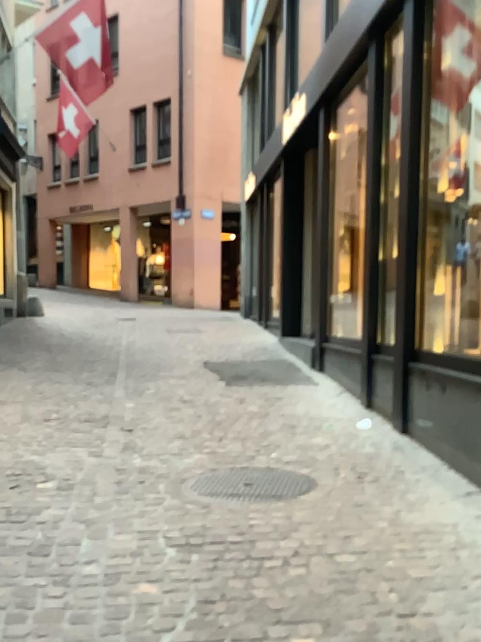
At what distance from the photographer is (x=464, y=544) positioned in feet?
11.5

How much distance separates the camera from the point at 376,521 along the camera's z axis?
383 cm

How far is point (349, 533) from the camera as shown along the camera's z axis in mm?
3684

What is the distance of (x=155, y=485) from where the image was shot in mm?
4423

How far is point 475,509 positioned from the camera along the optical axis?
402 cm

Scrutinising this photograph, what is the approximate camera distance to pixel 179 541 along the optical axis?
3.59 meters

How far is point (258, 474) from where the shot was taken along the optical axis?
464 centimetres

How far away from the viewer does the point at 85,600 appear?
2951 mm
